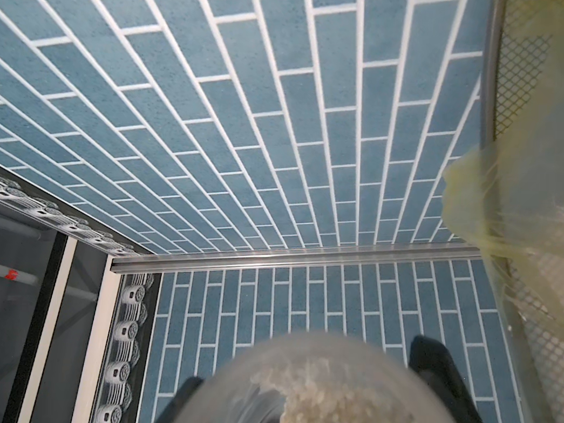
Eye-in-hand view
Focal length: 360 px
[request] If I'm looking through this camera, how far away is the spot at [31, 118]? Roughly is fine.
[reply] 0.43 meters.
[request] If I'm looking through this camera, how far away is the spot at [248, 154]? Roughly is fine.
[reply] 0.49 meters.
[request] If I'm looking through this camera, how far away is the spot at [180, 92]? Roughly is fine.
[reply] 0.38 meters.
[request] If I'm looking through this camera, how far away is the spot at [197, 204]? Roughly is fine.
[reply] 0.65 meters.
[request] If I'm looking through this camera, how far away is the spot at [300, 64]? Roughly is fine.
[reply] 0.34 meters.
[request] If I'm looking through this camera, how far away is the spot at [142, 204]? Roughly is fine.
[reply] 0.65 meters.
